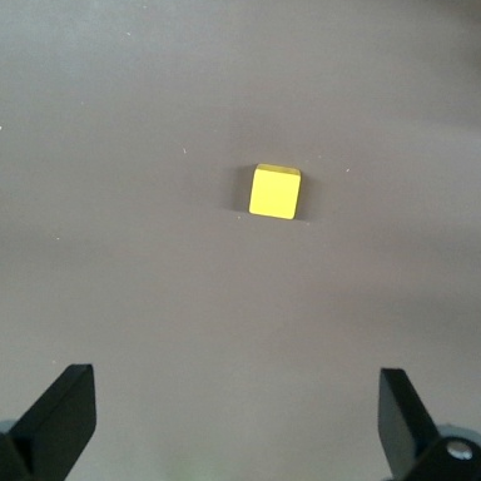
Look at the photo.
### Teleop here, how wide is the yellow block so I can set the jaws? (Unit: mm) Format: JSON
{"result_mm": 49}

